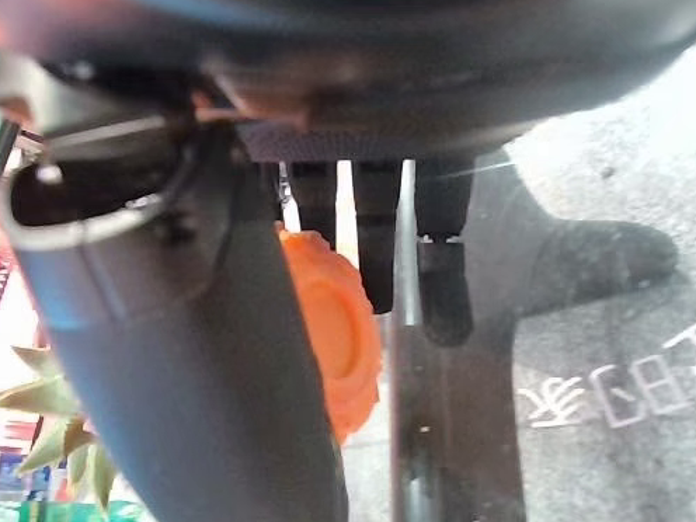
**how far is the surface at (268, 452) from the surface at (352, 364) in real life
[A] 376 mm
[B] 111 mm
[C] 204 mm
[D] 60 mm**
D

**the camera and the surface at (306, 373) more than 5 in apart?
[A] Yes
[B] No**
B

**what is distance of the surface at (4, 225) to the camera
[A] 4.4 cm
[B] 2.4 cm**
A

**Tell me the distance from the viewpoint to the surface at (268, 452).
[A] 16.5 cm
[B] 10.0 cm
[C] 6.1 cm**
C

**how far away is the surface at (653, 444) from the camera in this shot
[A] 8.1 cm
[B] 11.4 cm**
B

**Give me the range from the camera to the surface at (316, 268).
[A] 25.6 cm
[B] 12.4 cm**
B

